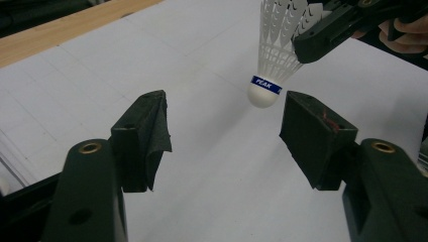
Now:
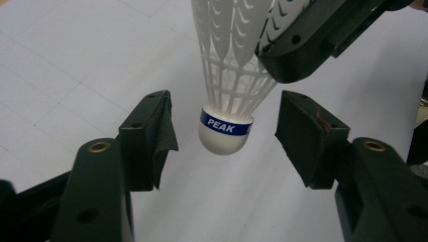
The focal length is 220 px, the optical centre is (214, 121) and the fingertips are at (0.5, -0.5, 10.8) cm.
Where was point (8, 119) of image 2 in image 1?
[62, 117]
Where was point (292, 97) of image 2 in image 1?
[297, 97]
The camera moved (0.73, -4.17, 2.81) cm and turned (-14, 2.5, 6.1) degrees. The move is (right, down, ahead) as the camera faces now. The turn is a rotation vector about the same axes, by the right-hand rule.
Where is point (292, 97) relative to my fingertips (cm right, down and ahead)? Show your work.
Same point in image 1: (297, 97)
Lens distortion: small
With the camera's turn undone = (297, 97) rotated by (14, -2.5, -6.1) degrees = (285, 32)
Parallax in y = 32 − 97 = -65 px
Pixels from centre = 32 − 121 = -89 px
Depth = (focal length × move down − pixels from centre × move ahead) ÷ parallax = (220 × (-4.17) − (-89) × 2.81) ÷ (-65) = (-917.4 − (-250.09)) ÷ (-65) = -667.31 ÷ (-65) = 10.3 cm
Right of the camera = (x − centre x) × depth ÷ focal length = (292 − 214) × 10.3 ÷ 220 = 3.7 cm
Down from the camera = (y − centre y) × depth ÷ focal length = (97 − 121) × 10.3 ÷ 220 = -1.1 cm
Offset = (right, down, depth) − fingertips = (3.7, -1.1, 10.3) − (0.5, -0.5, 10.8) = (3.2, -0.6, -0.5) cm
Would closing now pinch that exact spot? maybe
